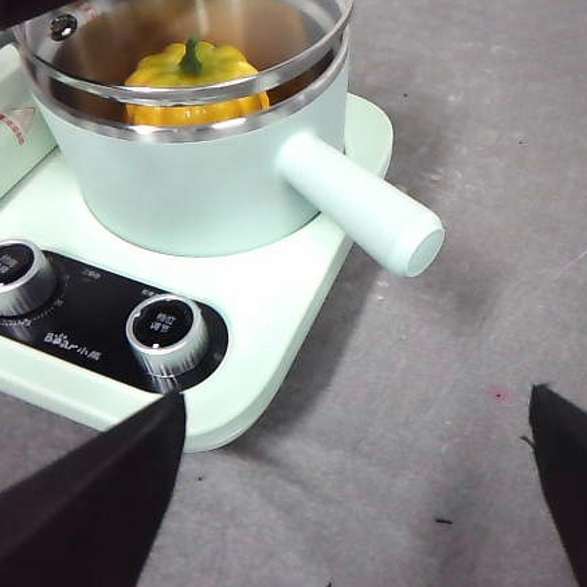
The forward distance from the fingertips along the gripper's axis to the lid is 22.9 centimetres.
The horizontal offset in the image from the tool tip to the lid is 14.5 centimetres left.
